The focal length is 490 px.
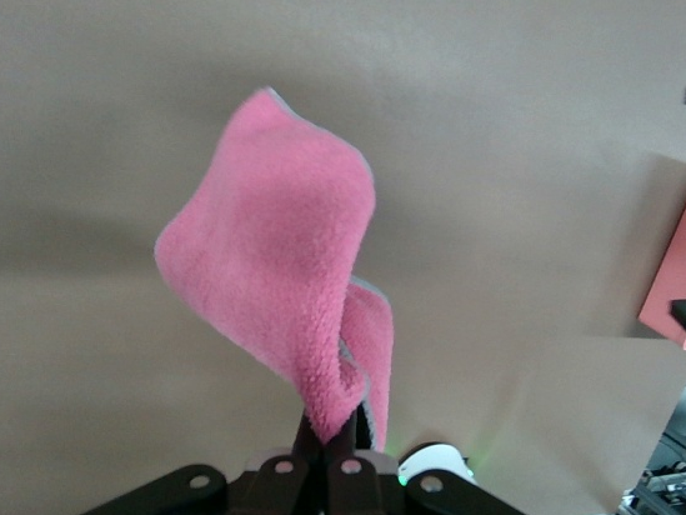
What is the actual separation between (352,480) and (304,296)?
4.8cm

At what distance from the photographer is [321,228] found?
0.139m

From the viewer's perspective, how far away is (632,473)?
109.3 centimetres

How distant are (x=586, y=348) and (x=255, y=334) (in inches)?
34.66

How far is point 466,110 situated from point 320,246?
0.539 metres

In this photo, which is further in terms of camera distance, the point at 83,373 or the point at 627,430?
the point at 627,430

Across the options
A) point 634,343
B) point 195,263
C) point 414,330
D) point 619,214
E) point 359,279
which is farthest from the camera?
point 634,343

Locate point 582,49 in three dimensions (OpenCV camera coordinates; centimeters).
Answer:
(33.0, -28.7, 65.4)

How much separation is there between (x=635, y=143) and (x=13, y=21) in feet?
2.673

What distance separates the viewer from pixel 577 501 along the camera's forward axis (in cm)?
103.3

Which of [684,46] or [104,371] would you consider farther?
[684,46]

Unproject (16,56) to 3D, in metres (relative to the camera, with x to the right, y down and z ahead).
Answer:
(-0.283, -0.174, 0.430)

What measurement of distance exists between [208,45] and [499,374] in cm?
64.7

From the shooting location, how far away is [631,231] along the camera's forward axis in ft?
2.673

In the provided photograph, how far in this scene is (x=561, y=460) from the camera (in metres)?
0.955

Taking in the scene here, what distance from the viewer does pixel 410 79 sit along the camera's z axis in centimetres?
57.3

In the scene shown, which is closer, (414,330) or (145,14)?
(145,14)

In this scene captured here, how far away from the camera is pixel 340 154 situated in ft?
0.519

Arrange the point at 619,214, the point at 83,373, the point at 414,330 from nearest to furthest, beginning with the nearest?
the point at 83,373, the point at 414,330, the point at 619,214

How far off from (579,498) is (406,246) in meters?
0.794

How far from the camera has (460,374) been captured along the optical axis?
763mm

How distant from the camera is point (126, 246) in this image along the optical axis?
51.5 centimetres

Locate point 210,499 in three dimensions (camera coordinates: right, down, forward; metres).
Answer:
(-0.030, 0.054, 0.108)
